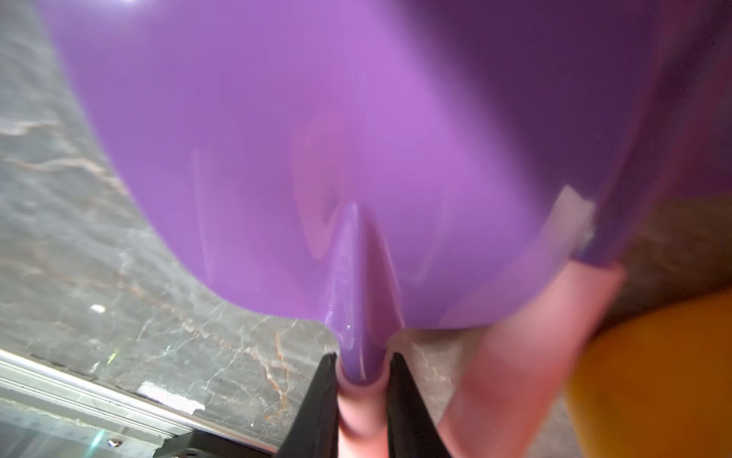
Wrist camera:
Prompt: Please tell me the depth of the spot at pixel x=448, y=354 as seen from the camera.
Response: Maybe 106 mm.

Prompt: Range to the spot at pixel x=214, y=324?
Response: 103 mm or so.

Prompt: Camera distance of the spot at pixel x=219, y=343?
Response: Around 113 mm.

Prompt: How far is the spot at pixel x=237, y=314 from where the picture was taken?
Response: 98 mm, roughly.

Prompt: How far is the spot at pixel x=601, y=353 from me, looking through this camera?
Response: It's about 83 mm away.

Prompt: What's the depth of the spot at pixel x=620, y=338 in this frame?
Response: Estimated at 80 mm.

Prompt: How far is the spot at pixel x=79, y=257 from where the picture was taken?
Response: 84 mm from the camera.

